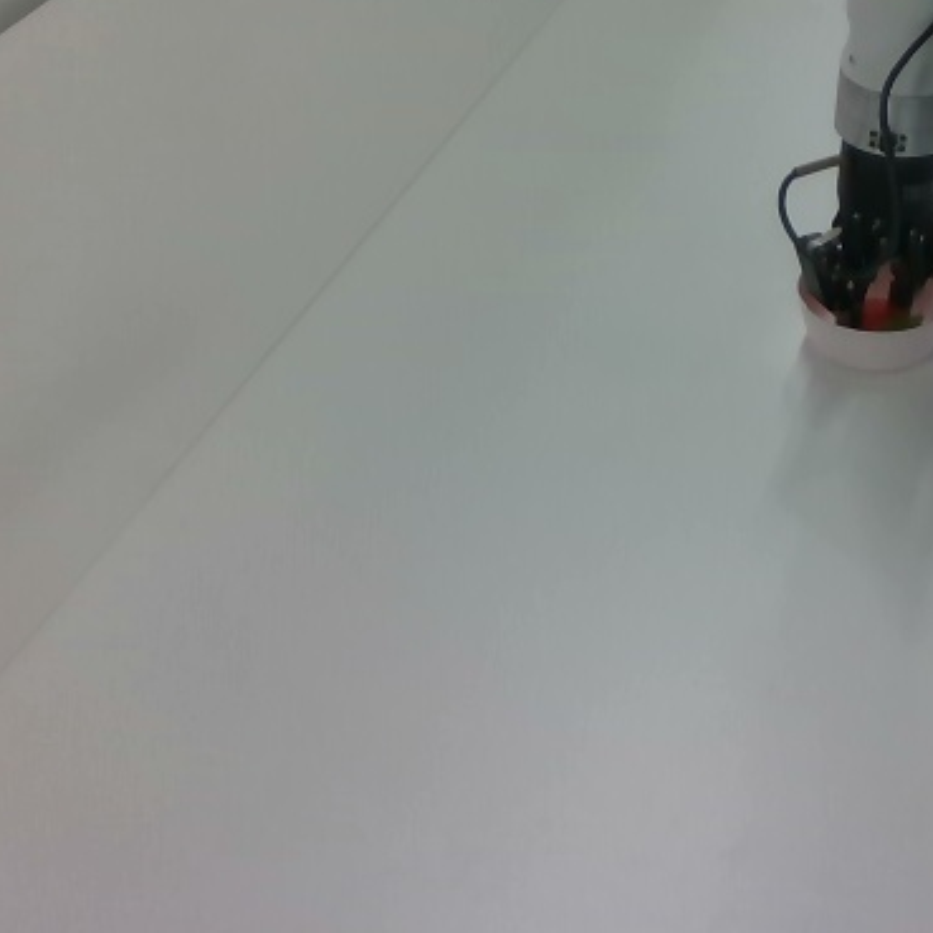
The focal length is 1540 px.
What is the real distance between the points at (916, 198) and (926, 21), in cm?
13.9
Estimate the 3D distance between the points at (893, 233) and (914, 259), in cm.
3.0
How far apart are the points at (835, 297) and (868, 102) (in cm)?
16.2
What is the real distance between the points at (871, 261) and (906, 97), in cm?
14.5
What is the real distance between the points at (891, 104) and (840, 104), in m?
0.04
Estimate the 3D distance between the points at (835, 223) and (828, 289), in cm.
4.8
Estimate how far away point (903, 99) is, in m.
1.01
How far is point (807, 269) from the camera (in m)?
1.12
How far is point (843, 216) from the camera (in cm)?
109.7
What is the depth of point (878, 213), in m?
1.07
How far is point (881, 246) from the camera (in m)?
1.10
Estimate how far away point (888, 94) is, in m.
1.01
